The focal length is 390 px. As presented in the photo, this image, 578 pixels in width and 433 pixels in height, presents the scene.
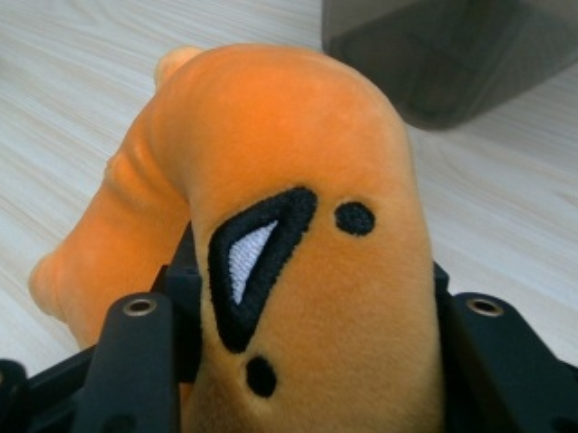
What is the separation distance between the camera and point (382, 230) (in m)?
0.07

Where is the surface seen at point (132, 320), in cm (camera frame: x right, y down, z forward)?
(-2.7, 1.8, 6.6)

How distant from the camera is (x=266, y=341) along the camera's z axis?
0.215 feet

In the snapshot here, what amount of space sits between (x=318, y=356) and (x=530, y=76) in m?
0.28

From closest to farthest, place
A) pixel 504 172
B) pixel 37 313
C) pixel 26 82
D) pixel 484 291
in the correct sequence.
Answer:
pixel 37 313
pixel 484 291
pixel 504 172
pixel 26 82

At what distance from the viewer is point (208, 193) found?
76 millimetres

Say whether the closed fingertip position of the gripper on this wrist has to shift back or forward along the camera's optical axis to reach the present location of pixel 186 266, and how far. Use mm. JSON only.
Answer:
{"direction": "back", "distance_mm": 37}

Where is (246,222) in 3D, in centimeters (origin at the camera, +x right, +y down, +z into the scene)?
(-0.8, 0.1, 7.1)

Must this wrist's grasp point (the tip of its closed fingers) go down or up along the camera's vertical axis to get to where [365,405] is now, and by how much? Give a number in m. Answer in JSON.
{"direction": "down", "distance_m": 0.023}

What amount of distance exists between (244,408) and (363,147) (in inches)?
2.00

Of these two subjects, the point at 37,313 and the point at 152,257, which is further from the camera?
the point at 37,313

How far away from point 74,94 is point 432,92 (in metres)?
0.24

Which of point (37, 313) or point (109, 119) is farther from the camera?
point (109, 119)

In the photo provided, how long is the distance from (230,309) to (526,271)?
0.624 feet

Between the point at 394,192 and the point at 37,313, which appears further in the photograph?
the point at 37,313

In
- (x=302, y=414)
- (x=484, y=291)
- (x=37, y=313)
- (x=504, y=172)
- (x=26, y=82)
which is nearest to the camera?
(x=302, y=414)

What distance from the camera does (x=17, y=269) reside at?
7.48 inches

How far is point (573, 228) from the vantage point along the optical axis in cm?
22.4

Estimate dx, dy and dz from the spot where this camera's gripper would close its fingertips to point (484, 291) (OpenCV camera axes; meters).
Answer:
(0.096, 0.030, 0.087)

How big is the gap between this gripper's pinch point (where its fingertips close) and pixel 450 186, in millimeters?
157

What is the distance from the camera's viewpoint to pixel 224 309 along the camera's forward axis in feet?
0.22

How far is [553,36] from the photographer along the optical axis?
239 millimetres

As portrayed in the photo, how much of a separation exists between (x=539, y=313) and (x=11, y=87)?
0.36 meters

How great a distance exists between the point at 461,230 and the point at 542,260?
41mm

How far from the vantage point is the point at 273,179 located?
73mm

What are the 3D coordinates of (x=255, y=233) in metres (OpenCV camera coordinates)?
(-0.006, 0.003, 0.070)

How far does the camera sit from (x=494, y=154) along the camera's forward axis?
253mm
